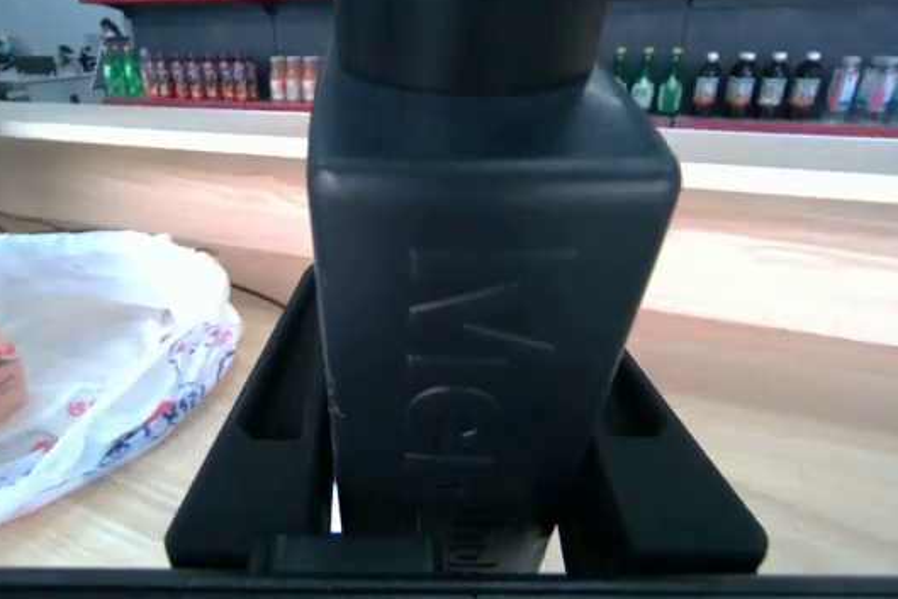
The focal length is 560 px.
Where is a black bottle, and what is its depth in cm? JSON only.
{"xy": [774, 75], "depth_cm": 158.9}
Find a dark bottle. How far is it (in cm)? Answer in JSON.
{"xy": [491, 218], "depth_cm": 5.2}
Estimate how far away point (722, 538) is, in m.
0.067
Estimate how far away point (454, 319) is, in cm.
6.0
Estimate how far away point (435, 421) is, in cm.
7.1
